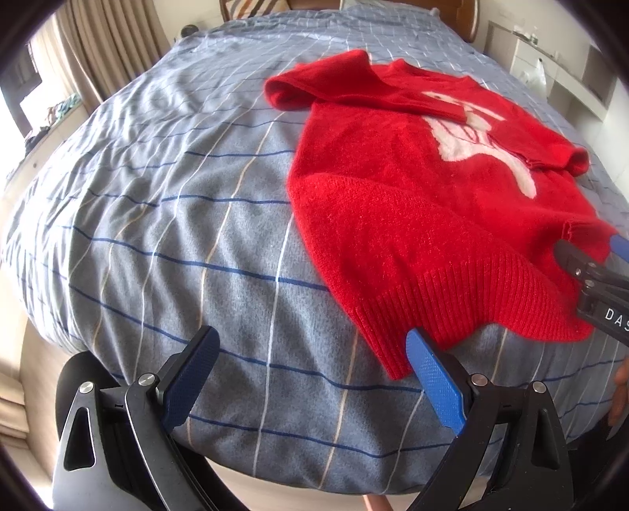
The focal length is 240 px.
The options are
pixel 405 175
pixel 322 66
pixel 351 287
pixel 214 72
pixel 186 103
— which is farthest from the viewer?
pixel 214 72

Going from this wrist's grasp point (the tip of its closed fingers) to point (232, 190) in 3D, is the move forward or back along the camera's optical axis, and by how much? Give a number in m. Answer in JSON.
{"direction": "forward", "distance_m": 0.033}

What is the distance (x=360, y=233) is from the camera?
0.125 m

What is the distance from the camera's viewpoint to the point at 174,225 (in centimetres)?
15.6

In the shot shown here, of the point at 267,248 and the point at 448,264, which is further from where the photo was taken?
the point at 267,248

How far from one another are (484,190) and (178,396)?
0.216 m

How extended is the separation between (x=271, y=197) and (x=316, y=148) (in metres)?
0.052

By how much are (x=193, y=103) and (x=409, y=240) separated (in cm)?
34.6

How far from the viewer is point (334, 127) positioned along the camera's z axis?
0.599 ft

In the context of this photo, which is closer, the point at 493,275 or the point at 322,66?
the point at 493,275

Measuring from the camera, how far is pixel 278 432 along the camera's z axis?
12.2 centimetres

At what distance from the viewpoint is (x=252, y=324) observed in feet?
0.431

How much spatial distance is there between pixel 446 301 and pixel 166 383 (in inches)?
5.16

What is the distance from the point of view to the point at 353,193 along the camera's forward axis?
12.7cm

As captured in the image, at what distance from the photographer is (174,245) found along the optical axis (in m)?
0.149

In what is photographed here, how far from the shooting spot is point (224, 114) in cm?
22.9

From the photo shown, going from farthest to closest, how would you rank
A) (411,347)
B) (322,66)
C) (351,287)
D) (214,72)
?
(214,72)
(322,66)
(351,287)
(411,347)

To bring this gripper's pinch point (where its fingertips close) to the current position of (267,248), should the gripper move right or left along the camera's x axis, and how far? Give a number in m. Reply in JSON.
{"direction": "left", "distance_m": 0.025}

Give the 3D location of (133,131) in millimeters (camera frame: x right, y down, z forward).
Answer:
(-269, -197, 254)

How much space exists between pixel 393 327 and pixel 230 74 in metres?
0.458

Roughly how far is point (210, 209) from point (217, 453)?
0.572 ft

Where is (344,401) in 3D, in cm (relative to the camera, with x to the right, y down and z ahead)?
(1.9, 7.9, 12.0)

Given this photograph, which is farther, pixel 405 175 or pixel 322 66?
pixel 322 66

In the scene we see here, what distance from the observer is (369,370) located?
119 millimetres

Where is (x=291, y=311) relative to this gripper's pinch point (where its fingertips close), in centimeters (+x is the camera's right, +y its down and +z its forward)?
(-1.0, -0.8, -0.1)

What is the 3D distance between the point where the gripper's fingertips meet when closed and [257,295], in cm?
3.4

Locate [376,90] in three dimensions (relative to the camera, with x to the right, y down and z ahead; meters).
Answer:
(0.076, -0.199, 0.223)
